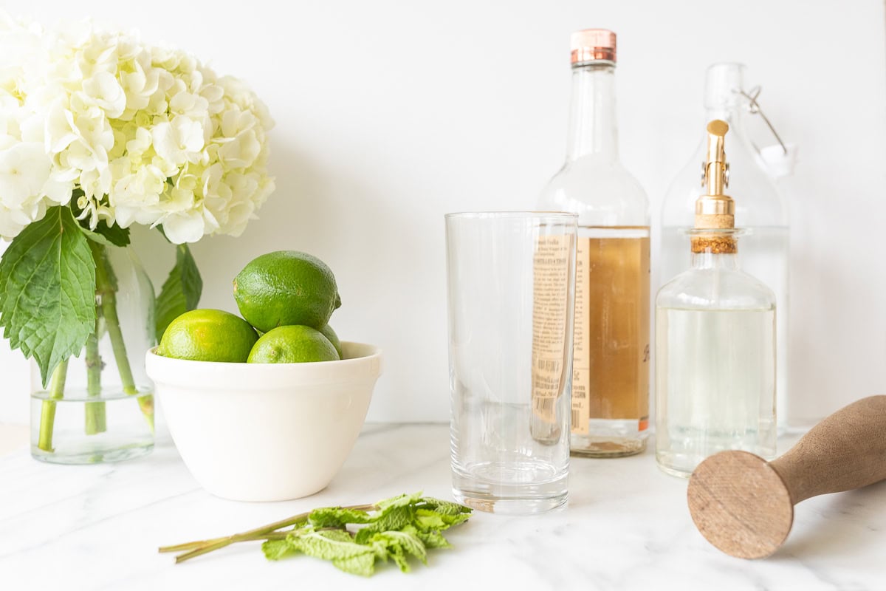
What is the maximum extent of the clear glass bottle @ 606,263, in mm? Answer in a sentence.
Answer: The physical length of the clear glass bottle @ 606,263 comes to roughly 282 millimeters.
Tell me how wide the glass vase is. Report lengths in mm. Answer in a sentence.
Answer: Side to side, the width of the glass vase is about 79 millimeters.
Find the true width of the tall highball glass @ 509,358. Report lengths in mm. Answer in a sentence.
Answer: The tall highball glass @ 509,358 measures 65 millimeters across.
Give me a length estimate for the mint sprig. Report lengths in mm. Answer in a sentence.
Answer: The estimate for the length of the mint sprig is 155 millimeters.
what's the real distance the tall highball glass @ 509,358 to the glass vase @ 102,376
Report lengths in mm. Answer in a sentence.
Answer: The tall highball glass @ 509,358 and the glass vase @ 102,376 sit about 292 millimeters from each other.
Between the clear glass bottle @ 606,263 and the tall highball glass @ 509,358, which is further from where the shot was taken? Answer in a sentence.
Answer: Of the two, the tall highball glass @ 509,358 and the clear glass bottle @ 606,263, the farther is the clear glass bottle.
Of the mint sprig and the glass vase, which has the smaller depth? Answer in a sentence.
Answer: Between the mint sprig and the glass vase, the lens is nearest to the mint sprig.
